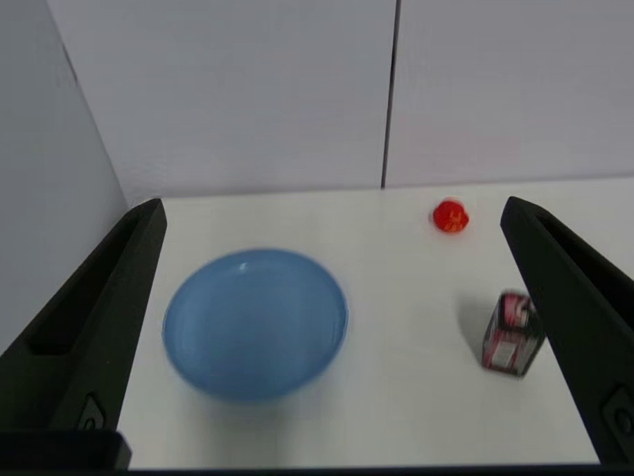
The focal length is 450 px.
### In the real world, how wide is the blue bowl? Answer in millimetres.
around 195 mm

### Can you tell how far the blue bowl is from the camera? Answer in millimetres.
around 510 mm

